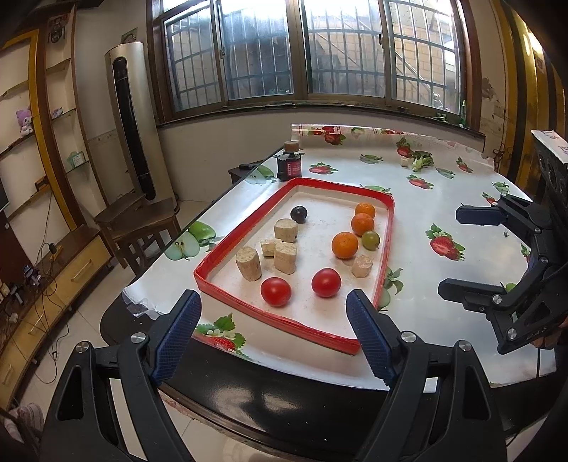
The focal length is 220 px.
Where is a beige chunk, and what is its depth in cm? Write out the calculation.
Location: (247, 258)
Opposite edges: (245, 246), (251, 280)
Span in pixels = sqrt((251 - 245)^2 + (280 - 246)^2) = 35 px
Actual span ≈ 4.3 cm
Depth = focal length * actual span / span in pixels = 220 * 4.3 / 35 = 27.0 cm
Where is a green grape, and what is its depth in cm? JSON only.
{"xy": [369, 239], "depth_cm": 28.3}
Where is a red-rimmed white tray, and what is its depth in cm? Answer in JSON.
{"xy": [318, 320], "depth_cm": 21.4}
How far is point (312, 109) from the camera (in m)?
1.31
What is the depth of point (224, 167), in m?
1.82
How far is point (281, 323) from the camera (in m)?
0.20
